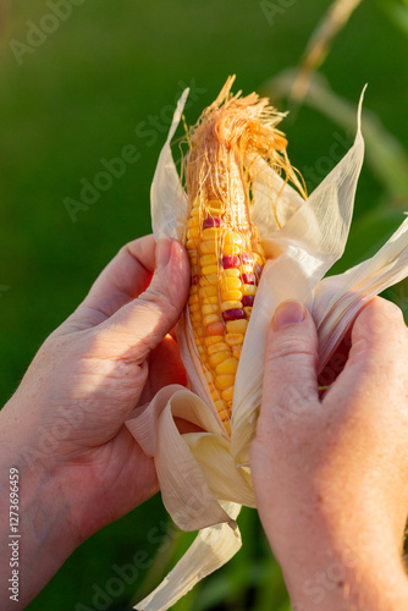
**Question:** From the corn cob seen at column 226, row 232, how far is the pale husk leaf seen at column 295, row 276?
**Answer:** 0.038 m

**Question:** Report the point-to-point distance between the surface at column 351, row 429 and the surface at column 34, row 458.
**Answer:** 0.156 m

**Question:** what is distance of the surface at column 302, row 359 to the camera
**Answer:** 0.377 m

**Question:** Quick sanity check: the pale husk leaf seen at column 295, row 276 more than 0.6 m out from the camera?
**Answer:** no

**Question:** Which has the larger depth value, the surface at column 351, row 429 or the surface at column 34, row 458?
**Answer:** the surface at column 34, row 458

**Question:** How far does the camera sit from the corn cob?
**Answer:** 0.424 m

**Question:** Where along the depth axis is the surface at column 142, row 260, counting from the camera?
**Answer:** 0.507 m

